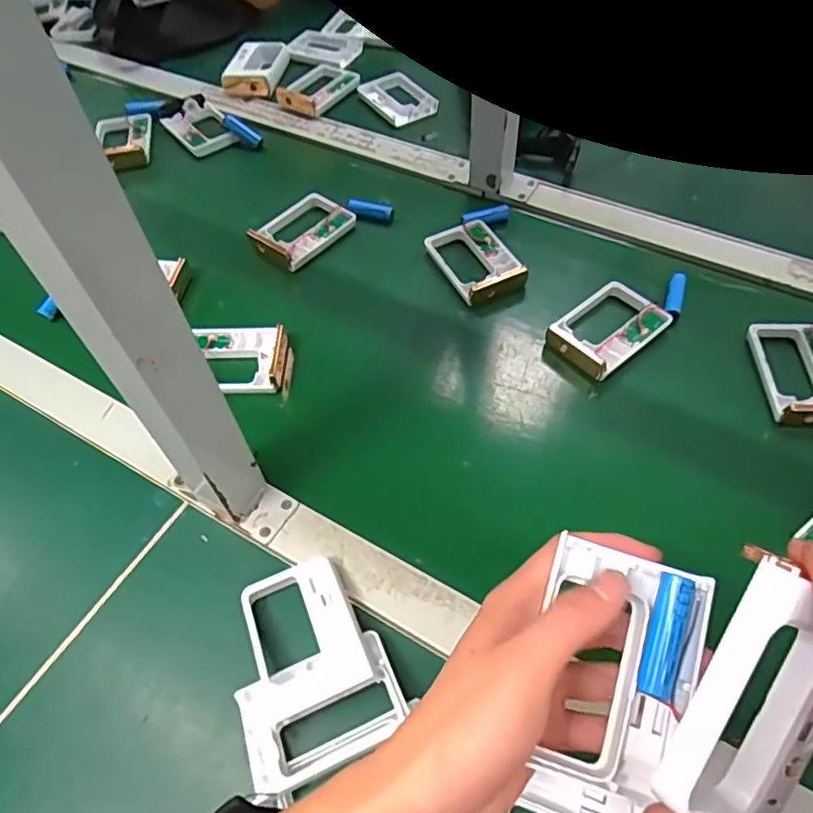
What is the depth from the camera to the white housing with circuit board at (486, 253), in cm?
59.1
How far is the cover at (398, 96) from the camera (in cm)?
77.0
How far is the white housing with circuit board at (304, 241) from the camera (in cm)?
63.0
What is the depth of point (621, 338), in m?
0.523
